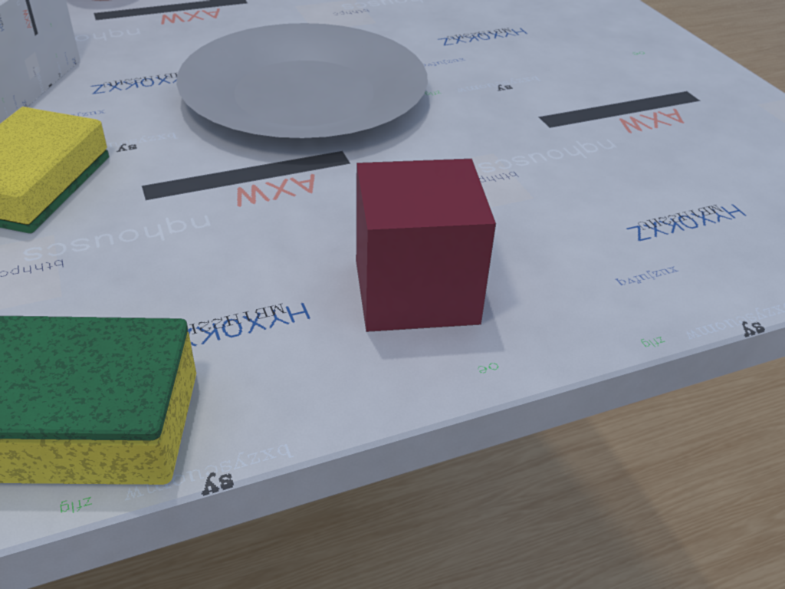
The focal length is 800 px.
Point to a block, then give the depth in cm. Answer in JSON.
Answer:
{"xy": [422, 244], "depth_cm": 36.9}

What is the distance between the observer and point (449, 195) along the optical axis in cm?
38.3

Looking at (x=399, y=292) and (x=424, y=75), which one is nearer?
(x=399, y=292)

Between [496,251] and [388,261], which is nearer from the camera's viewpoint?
[388,261]

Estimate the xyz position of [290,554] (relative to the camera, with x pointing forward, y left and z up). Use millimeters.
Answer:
(1124, 143, -366)

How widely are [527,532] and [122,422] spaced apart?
0.954m

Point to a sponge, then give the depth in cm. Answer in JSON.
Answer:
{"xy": [44, 163], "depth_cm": 45.7}

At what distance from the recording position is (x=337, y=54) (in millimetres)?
623

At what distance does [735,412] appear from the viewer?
1.351m

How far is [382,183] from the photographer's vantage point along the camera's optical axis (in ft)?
1.273

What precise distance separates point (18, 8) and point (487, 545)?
0.910 meters

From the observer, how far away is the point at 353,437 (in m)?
0.352

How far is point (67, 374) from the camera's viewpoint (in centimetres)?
32.6

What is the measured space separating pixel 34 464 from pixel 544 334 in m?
0.242

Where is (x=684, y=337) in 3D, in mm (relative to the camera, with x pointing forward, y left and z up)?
(407, -149, -22)

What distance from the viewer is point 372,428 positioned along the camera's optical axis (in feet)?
1.169

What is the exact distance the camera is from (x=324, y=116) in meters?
0.556

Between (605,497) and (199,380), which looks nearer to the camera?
(199,380)

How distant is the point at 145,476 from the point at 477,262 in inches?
6.94
